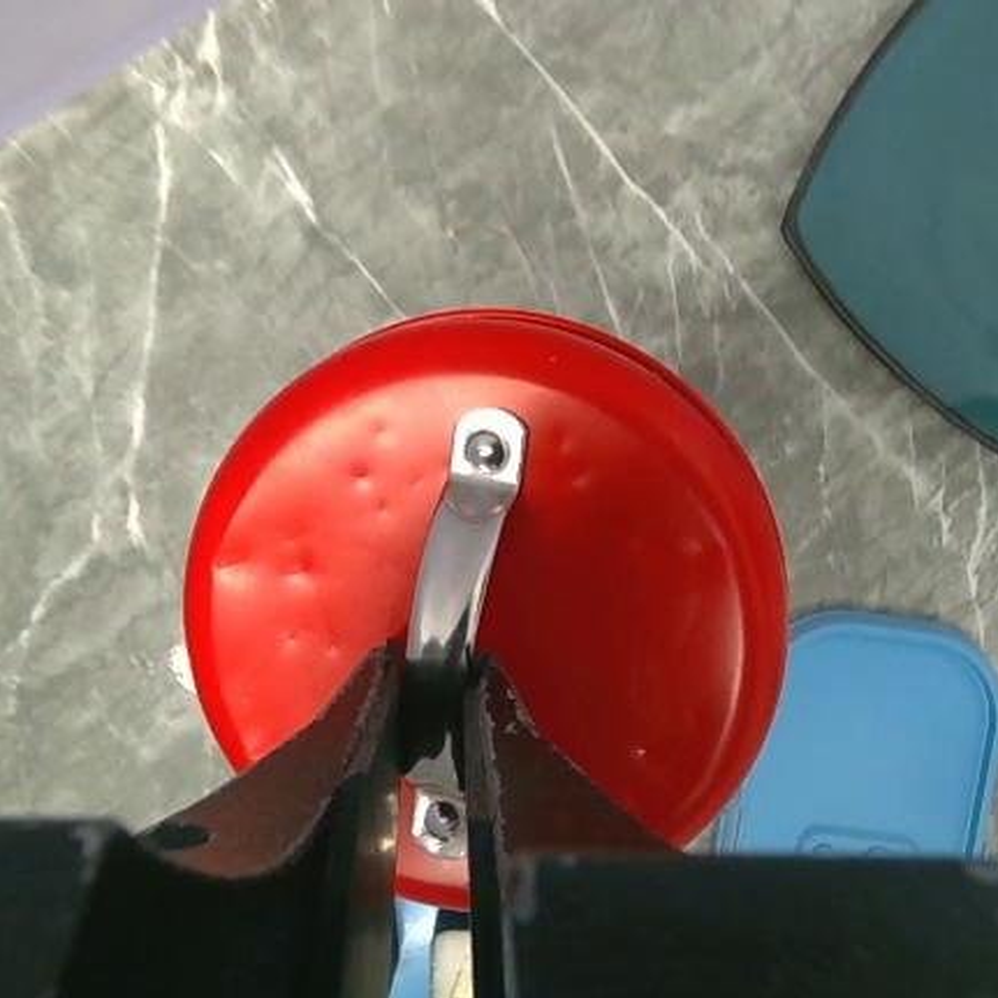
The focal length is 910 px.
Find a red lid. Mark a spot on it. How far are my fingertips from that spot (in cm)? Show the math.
Where the fingertips would meet: at (440, 669), depth ≈ 14.9 cm
Red lid: at (635, 603), depth ≈ 14.8 cm
Forward = object depth − fingertip depth = 14.8 − 14.9 = -0.1 cm
Right of the fingertips ≈ 3.2 cm
Down from the fingertips ≈ -1.1 cm
Total distance = √(forward² + right² + down²) = √((-0.1)² + 3.2² + (-1.1)²) = 3.4 cm
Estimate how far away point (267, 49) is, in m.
0.343
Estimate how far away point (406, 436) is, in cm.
14.6
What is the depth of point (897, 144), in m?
0.319
